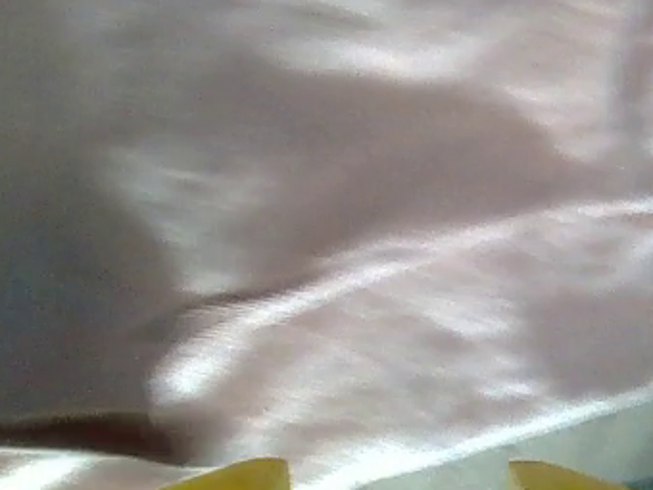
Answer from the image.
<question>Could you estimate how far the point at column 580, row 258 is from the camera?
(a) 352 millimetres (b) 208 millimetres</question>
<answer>(b) 208 millimetres</answer>
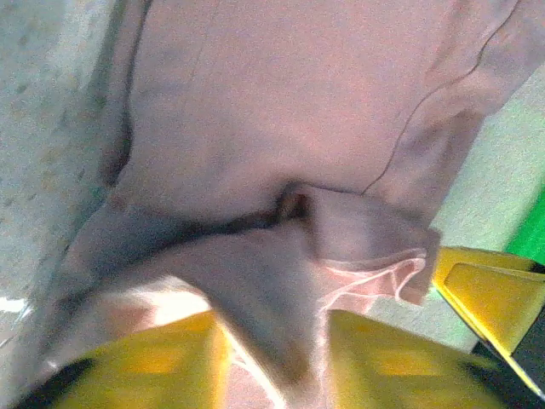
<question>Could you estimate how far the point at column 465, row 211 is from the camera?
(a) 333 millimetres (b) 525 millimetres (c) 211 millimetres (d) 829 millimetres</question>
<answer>(a) 333 millimetres</answer>
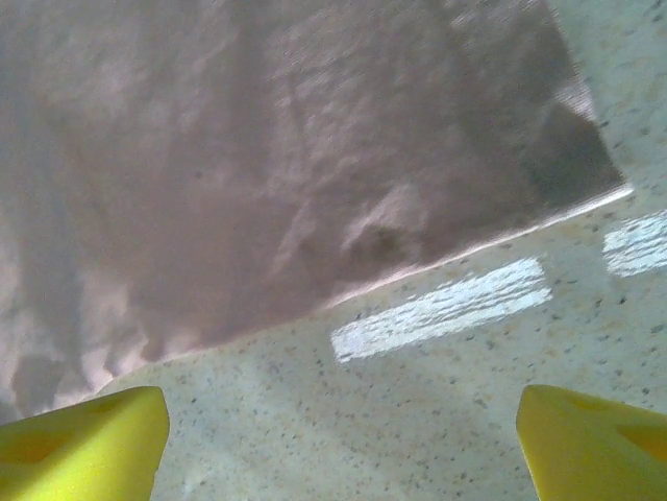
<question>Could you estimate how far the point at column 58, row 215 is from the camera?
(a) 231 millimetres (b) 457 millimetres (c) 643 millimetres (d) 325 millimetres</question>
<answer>(a) 231 millimetres</answer>
